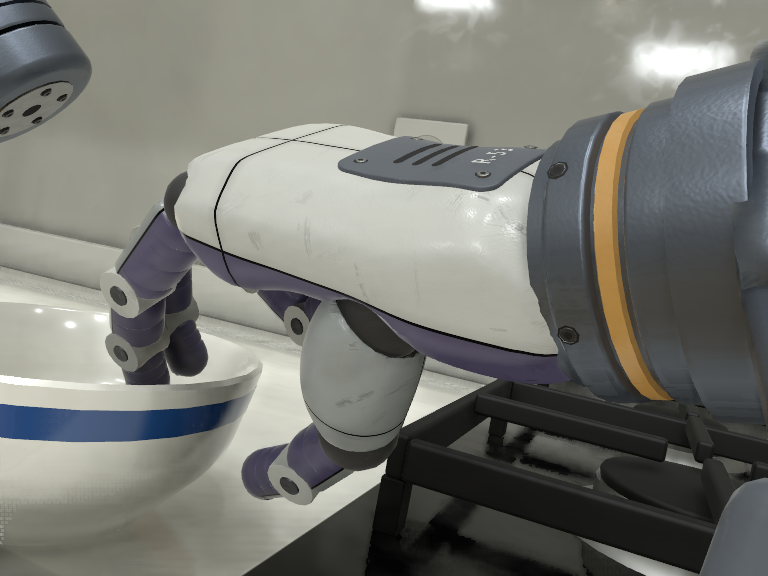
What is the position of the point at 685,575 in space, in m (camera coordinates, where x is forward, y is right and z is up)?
(0.259, 0.117, -0.112)

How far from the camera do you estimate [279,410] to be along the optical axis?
17.40 inches

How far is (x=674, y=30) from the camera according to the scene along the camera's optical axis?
64.4 centimetres

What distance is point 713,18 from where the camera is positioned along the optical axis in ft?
2.07

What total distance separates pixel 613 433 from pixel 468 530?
0.305 feet

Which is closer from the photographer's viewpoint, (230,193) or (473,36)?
(230,193)

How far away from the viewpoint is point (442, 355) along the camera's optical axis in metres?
0.14

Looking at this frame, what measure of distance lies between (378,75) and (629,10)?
270mm

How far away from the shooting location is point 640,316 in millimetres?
110

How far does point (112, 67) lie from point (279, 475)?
851 mm

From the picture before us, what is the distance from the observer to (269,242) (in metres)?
0.15

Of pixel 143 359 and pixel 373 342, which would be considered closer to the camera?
pixel 373 342

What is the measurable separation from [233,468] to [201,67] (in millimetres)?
661

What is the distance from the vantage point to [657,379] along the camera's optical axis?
12.1 cm

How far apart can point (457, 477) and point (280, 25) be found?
0.70 metres

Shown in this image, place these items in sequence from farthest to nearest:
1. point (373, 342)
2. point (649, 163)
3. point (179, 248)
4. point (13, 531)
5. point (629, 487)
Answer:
point (629, 487), point (13, 531), point (179, 248), point (373, 342), point (649, 163)

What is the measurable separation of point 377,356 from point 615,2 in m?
0.64

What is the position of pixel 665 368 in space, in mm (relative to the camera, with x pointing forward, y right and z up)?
(114, 48, -14)

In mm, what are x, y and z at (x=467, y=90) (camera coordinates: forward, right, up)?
(718, 90, 213)

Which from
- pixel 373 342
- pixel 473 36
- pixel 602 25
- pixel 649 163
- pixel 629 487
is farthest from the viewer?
pixel 473 36

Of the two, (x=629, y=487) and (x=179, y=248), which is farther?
(x=629, y=487)

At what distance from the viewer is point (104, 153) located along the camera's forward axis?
0.90 meters

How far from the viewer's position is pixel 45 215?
938 mm
